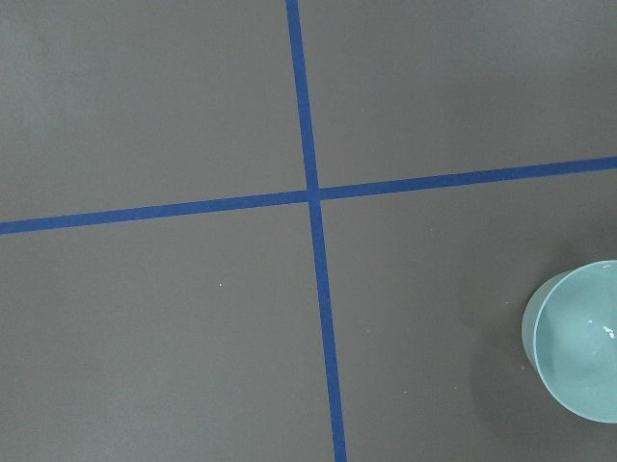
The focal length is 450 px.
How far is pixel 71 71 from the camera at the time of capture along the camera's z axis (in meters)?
0.388

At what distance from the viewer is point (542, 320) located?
0.378 metres

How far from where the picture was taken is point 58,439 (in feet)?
1.283

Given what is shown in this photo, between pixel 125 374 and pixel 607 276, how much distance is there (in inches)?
16.54

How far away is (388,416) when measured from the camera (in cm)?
38.5

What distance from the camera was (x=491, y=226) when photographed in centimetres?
38.1

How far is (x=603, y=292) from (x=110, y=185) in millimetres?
430

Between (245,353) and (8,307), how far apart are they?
0.213 m

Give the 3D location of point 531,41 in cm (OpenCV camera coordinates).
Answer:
(19.0, -16.3, 38.0)

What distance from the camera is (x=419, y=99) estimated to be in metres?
0.382

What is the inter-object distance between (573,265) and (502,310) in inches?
2.80

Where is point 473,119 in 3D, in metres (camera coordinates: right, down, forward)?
(0.141, -0.097, 0.381)

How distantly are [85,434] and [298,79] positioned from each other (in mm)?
361

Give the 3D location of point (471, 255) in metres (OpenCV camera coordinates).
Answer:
(0.139, 0.019, 0.382)

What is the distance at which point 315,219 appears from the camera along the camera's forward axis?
1.262 feet

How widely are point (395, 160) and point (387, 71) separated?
0.250 ft

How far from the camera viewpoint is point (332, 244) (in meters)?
0.385

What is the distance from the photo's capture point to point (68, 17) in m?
0.388
